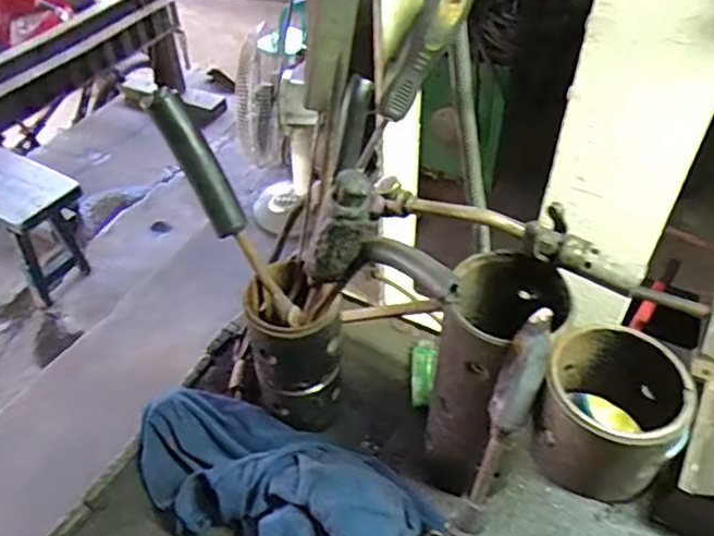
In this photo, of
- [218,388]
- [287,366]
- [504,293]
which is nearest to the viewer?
[504,293]

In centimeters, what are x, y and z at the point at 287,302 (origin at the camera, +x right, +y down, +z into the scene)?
(-6.1, 3.0, 54.7)

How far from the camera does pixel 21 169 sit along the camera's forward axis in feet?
7.30

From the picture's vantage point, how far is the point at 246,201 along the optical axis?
231.8 centimetres

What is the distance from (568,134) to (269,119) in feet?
4.76

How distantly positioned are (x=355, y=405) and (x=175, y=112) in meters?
0.34

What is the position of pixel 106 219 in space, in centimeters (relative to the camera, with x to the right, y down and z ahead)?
(-109.6, -21.2, 272.6)

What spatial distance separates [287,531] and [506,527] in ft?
0.65

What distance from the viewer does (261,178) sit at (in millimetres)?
2330

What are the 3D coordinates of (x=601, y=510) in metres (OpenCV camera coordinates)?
(0.220, 0.219, 0.563)

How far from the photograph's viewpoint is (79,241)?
2668 mm

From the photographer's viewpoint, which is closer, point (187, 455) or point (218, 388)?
point (187, 455)

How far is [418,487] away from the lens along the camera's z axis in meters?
0.58

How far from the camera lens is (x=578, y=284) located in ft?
2.49

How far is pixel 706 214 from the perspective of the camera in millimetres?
2107

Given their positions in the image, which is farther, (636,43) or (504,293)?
(636,43)

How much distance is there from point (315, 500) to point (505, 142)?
168.3 centimetres

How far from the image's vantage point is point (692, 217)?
6.855 feet

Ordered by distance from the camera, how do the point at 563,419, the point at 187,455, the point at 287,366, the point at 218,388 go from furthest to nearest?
the point at 218,388
the point at 187,455
the point at 287,366
the point at 563,419

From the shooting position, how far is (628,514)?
1.834ft

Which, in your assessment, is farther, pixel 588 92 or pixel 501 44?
pixel 501 44

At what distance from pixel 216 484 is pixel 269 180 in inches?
71.73

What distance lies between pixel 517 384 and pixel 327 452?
221 millimetres
